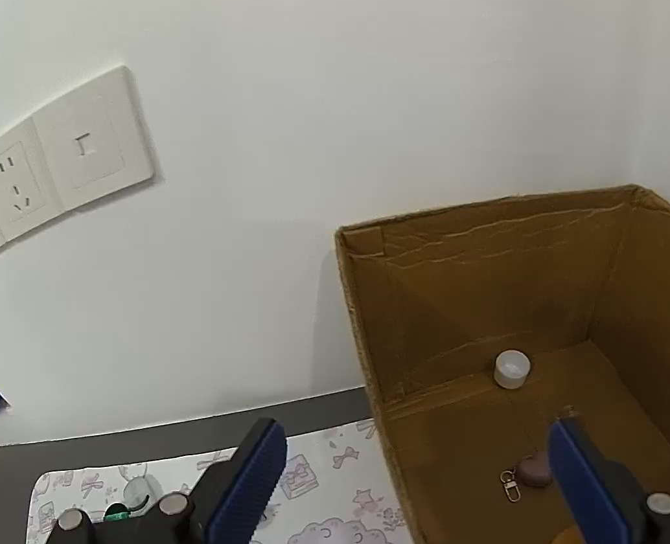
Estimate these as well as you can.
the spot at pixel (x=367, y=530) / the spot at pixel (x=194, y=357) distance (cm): 23.7
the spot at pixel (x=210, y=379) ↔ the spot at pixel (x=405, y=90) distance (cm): 33.6
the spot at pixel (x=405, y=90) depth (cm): 25.0
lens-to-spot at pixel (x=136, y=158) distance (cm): 25.4
